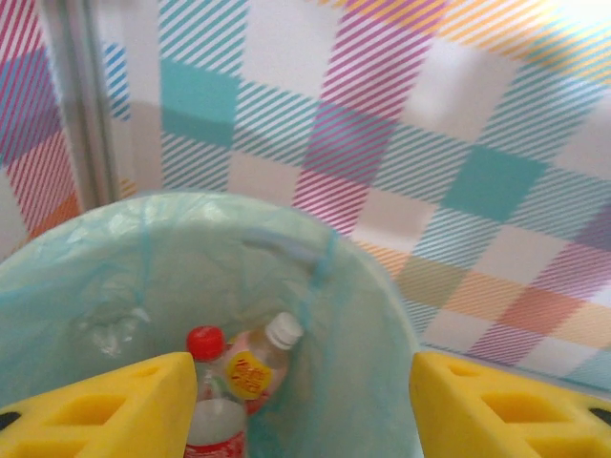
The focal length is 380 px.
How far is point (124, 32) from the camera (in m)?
0.383
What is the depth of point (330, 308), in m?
0.314
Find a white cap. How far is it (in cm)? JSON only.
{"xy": [283, 331], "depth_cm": 35.1}
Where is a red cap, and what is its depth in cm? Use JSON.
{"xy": [204, 341], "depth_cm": 30.0}
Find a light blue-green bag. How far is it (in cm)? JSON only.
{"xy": [168, 264], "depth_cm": 32.8}
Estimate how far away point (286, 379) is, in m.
0.372
